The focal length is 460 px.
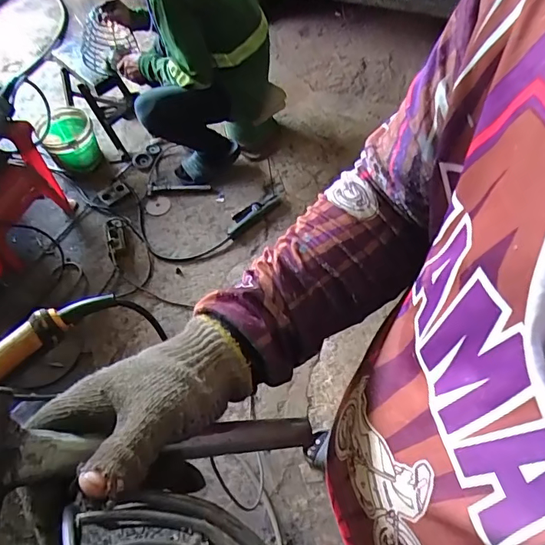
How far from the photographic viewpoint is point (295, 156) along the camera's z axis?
169.3 cm

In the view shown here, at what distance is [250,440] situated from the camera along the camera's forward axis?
0.34 m

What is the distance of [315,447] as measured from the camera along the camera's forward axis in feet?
3.92

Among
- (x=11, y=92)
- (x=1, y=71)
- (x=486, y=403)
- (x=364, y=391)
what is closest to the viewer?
(x=486, y=403)

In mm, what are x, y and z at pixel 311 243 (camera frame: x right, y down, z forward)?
(29, -22, 343)

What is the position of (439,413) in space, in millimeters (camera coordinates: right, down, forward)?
(93, 79, 256)

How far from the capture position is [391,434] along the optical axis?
280mm

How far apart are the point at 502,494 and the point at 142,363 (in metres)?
0.20

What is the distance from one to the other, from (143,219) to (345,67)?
105.0 centimetres

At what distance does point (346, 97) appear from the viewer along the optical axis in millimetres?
1827

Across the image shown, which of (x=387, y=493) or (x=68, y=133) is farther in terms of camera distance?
(x=68, y=133)

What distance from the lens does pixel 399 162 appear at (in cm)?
31.8

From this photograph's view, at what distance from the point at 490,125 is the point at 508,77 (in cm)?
2.2

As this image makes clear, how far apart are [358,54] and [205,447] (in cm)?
194.3

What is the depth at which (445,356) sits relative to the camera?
259mm

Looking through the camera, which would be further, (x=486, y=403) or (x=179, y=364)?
(x=179, y=364)

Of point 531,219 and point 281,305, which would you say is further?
point 281,305

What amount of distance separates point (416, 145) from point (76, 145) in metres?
1.55

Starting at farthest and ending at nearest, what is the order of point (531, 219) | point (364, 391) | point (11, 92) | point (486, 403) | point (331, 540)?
1. point (11, 92)
2. point (331, 540)
3. point (364, 391)
4. point (486, 403)
5. point (531, 219)

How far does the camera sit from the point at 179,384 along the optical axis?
0.886ft

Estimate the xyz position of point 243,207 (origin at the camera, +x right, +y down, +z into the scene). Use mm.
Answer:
(-100, -226, 1600)

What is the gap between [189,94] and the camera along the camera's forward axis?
4.294 feet

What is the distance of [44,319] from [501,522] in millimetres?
369
